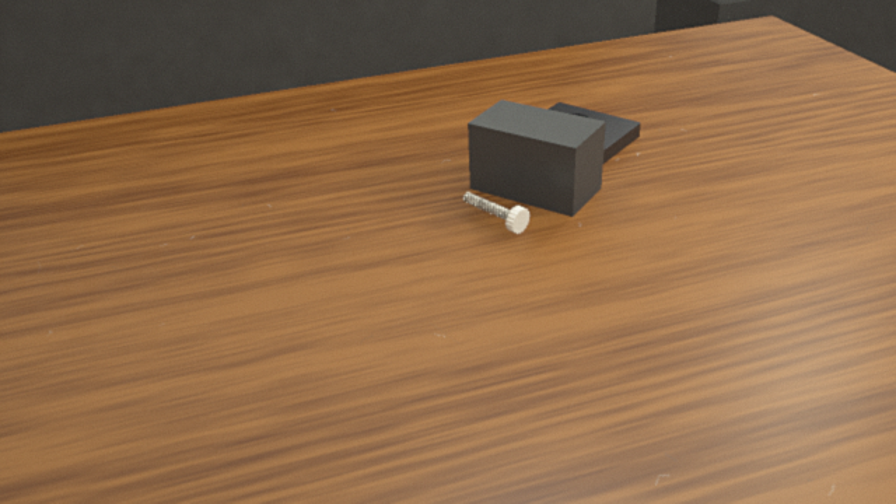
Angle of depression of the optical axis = 33°
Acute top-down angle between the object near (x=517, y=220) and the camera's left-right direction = 45°
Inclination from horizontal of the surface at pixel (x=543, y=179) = 90°
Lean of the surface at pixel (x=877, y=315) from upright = 90°
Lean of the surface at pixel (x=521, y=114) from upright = 90°
